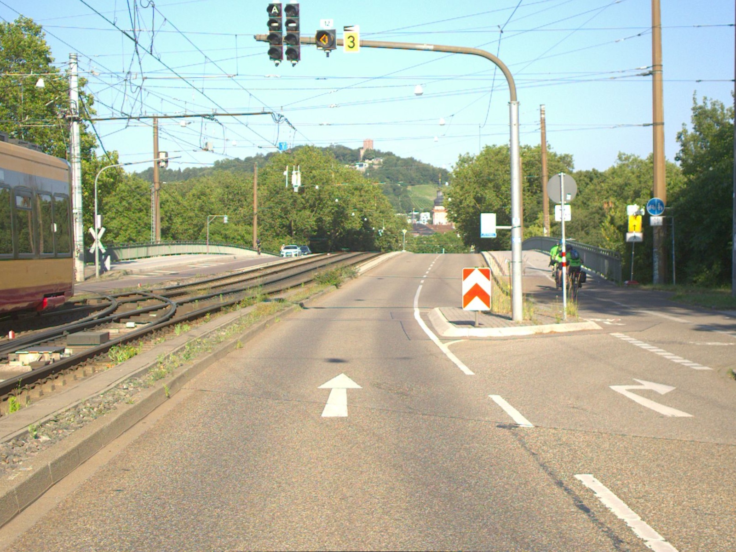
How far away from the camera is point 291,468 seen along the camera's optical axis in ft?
36.0

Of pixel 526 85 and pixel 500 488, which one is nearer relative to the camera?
pixel 500 488

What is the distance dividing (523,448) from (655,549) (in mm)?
4186

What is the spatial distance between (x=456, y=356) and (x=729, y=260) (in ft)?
107

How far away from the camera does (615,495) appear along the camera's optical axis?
32.4 ft

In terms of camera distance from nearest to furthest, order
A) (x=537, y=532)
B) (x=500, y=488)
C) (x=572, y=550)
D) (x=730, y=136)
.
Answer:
(x=572, y=550) < (x=537, y=532) < (x=500, y=488) < (x=730, y=136)

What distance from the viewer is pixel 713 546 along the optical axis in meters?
8.14

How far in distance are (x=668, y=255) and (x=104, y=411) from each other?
45160 millimetres

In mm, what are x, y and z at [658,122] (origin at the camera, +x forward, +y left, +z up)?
(56376, -10371, 5441)

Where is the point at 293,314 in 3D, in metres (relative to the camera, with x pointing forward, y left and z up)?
(34.65, 1.63, -0.85)

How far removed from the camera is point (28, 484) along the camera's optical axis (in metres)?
9.16

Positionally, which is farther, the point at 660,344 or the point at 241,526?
the point at 660,344

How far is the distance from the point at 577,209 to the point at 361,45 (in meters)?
5.33

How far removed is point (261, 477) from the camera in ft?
34.6

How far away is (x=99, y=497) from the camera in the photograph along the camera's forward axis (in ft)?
31.8

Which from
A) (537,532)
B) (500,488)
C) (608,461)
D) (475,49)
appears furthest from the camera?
(475,49)

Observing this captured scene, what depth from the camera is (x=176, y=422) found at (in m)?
13.9

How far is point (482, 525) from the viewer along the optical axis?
878 cm

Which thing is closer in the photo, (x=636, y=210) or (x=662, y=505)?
(x=662, y=505)

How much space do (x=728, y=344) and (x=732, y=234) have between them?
27013 mm

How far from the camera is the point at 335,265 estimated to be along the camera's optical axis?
198 ft

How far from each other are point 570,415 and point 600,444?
2078 millimetres

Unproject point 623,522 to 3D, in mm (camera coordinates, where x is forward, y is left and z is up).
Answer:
(8881, -1437, -1379)
